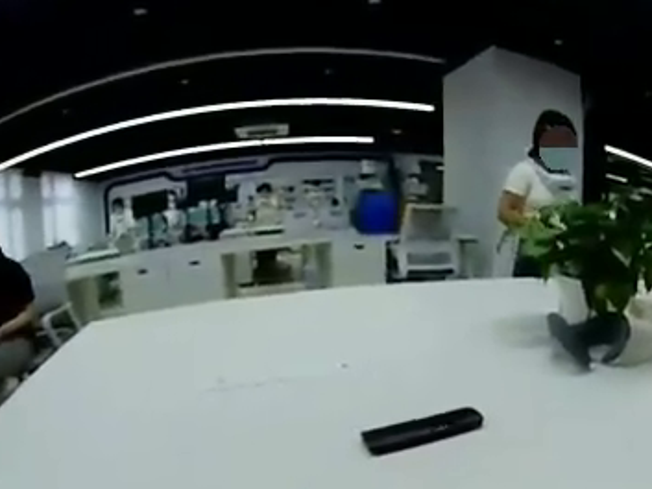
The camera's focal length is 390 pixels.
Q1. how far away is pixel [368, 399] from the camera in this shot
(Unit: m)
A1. 0.493

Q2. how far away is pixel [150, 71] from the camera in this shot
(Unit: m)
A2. 3.284

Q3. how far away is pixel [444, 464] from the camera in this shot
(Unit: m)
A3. 0.341

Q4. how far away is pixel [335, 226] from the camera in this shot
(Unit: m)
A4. 3.390

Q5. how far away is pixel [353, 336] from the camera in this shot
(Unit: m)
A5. 0.746

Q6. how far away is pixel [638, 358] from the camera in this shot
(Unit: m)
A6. 0.540

